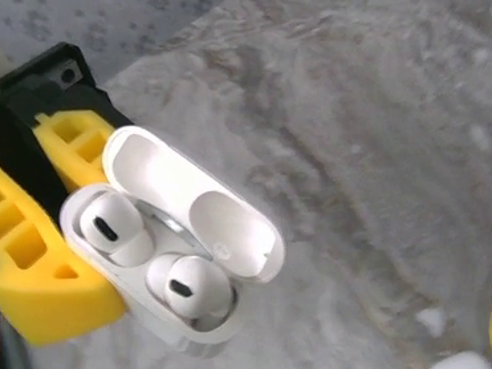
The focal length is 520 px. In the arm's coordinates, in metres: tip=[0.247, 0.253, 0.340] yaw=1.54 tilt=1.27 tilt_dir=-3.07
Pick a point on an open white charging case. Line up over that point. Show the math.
Open white charging case: pixel (208, 211)
Going straight down, the gripper lands: below the image
Offset right in the image ≈ -0.015 m
Offset up in the image ≈ 0.040 m
Image right, in the arm's axes = (cos(yaw), sin(yaw)) = (cos(1.54), sin(1.54)) = (0.031, 1.000)
Image up, in the arm's axes = (-sin(yaw), cos(yaw)) = (-1.000, 0.031)
Move = offset right · image right + offset up · image up = -0.015 · (0.031, 1.000) + 0.040 · (-1.000, 0.031) = (-0.040, -0.014) m
Goal = tip + move = (0.247, 0.253) + (-0.040, -0.014) = (0.207, 0.239) m
Length of the move = √((-0.040)² + (-0.014)²) = 0.042 m
Already lined up (within 0.02 m)? 0.042 ≥ 0.02, so no
